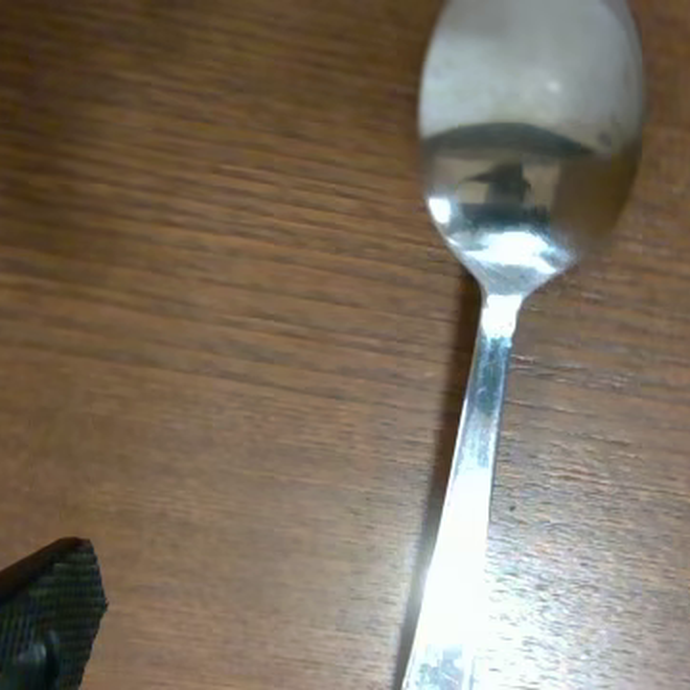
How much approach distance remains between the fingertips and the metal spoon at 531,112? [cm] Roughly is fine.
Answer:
about 4 centimetres
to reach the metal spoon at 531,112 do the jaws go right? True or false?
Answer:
true
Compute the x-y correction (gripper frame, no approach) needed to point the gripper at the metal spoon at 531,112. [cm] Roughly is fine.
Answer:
2 centimetres to the right and 6 centimetres up
